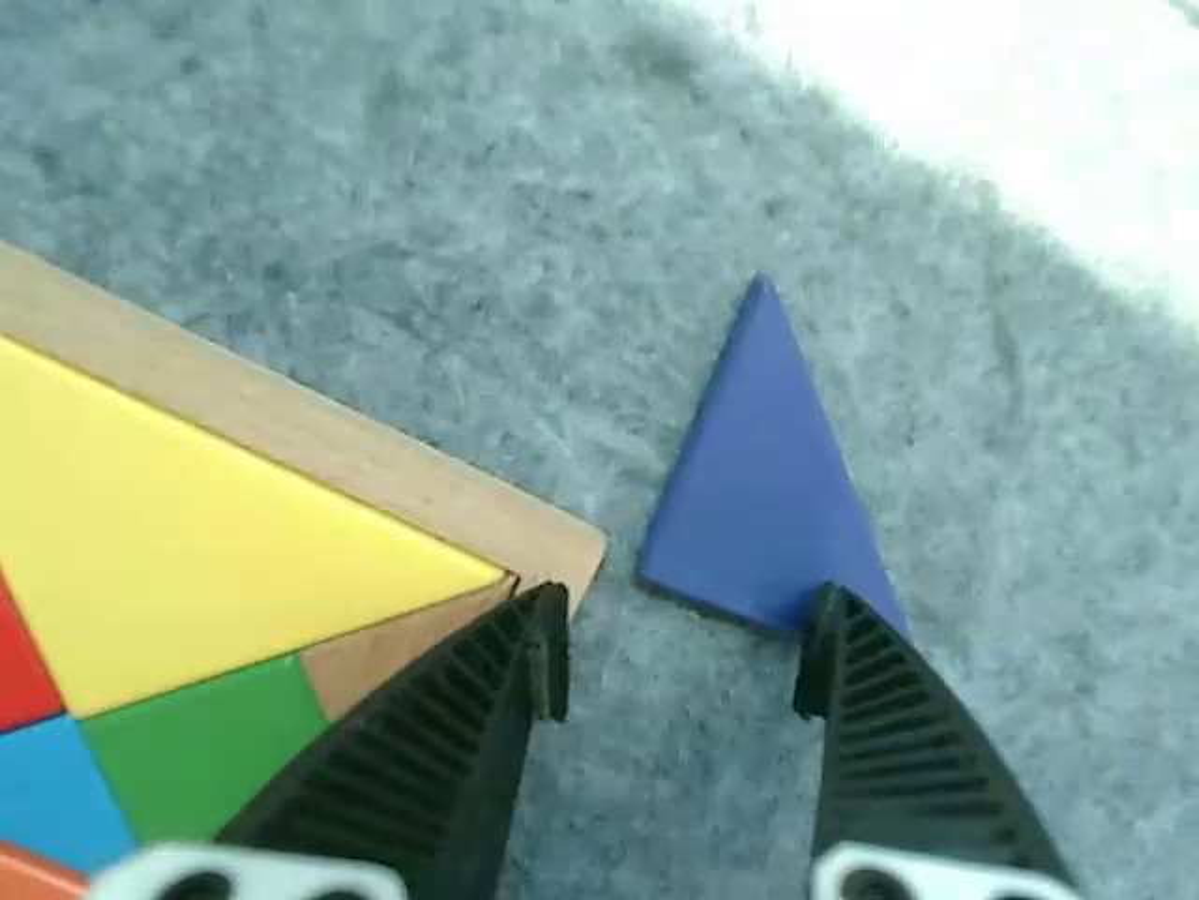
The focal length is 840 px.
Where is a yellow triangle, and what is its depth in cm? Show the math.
Pixel: (169, 557)
Endpoints: (139, 698), (253, 453)
Apparent size = sqrt((253 - 139)^2 + (698 - 453)^2) = 270 px
Physical size ≈ 4.1 cm
Depth = focal length * physical size / apparent size = 840 * 4.1 / 270 = 12.8 cm
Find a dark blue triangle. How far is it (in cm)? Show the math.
Pixel: (759, 520)
Endpoints: (649, 529), (838, 451)
Apparent size = sqrt((838 - 649)^2 + (529 - 451)^2) = 204 px
Physical size ≈ 3.2 cm
Depth = focal length * physical size / apparent size = 840 * 3.2 / 204 = 13.2 cm
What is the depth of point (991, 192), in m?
0.127
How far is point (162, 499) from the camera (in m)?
0.122
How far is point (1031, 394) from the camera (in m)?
0.132
